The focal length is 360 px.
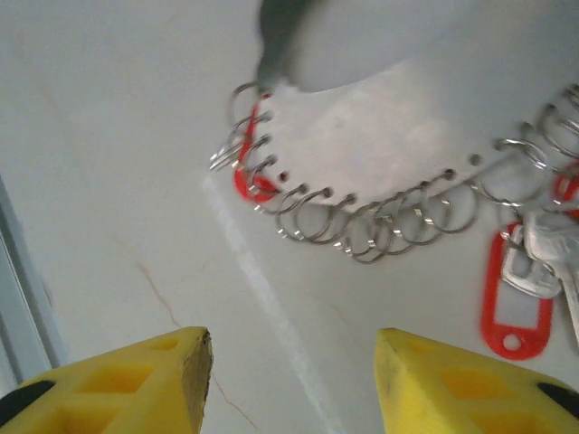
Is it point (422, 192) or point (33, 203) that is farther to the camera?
point (33, 203)

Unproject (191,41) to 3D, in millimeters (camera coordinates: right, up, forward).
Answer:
(-47, 86, 173)

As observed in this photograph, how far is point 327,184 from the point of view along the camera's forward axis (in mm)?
150

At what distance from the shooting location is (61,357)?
7.56 inches

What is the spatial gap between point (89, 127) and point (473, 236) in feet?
0.640

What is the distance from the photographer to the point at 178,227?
0.563 feet

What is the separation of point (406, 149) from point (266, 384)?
0.381ft

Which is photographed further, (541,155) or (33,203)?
(33,203)

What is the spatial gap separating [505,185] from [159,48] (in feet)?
0.556

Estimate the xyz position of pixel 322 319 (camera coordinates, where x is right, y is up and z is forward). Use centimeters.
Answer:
(1.5, -4.3, 14.9)

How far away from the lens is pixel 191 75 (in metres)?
0.172

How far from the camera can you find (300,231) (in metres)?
0.153

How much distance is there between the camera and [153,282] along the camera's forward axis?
0.175 m

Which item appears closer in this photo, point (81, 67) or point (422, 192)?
point (422, 192)

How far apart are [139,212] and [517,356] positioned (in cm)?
17.4

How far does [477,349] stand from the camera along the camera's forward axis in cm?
13.0

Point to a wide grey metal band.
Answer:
(380,117)

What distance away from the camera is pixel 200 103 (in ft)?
0.558
